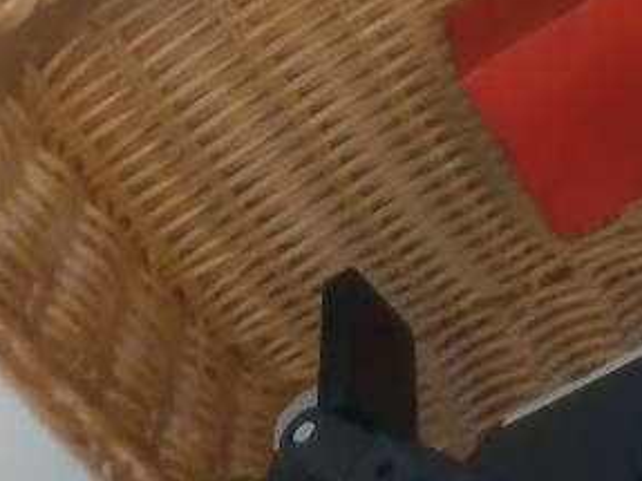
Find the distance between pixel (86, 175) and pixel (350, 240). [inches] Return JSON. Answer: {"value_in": 2.9}
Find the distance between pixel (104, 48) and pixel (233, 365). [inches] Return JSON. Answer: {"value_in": 4.0}
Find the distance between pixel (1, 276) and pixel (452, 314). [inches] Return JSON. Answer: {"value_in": 5.1}
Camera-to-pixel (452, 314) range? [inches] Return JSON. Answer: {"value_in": 15.7}
